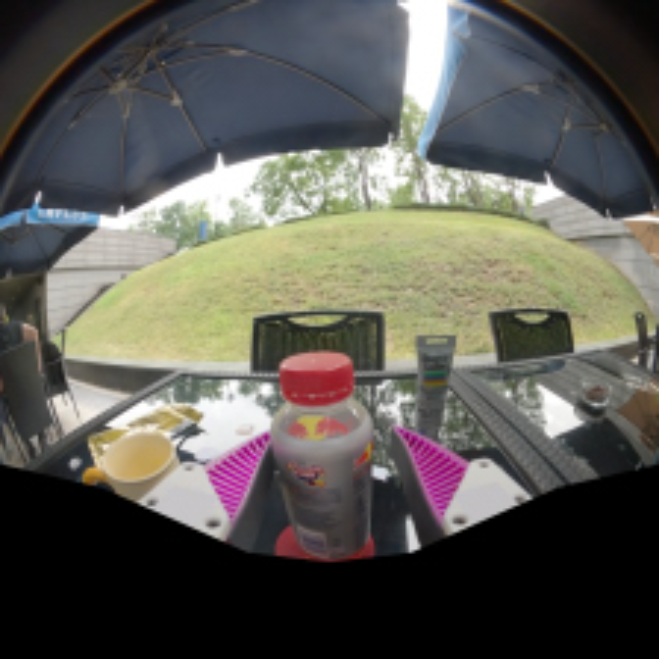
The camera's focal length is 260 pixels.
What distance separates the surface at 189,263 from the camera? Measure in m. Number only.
4.66
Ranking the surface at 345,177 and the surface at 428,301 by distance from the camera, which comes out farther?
surface at 345,177
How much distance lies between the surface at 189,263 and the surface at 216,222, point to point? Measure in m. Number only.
1.17
